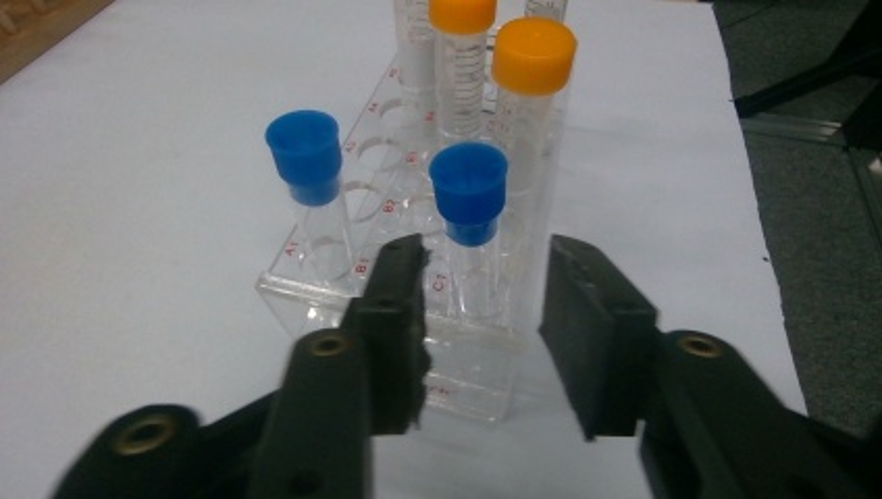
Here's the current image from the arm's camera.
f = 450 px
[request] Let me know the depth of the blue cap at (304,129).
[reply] 10.4 centimeters
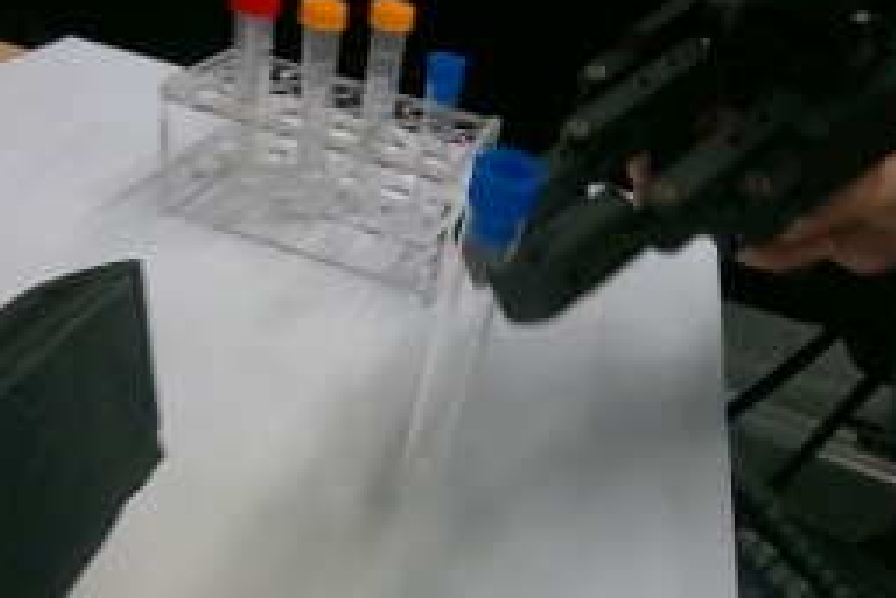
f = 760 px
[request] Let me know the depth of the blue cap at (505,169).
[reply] 19.5 centimeters
